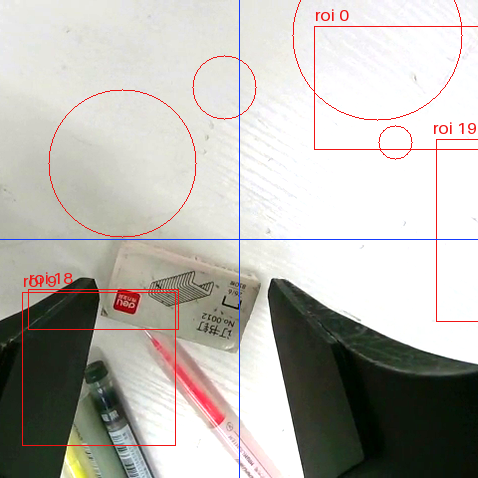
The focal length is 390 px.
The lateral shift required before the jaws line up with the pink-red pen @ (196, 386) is 0.6 cm to the right.
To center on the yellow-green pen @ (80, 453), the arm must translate left.
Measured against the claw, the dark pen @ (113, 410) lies left.
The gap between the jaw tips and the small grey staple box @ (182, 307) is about 0.9 cm.
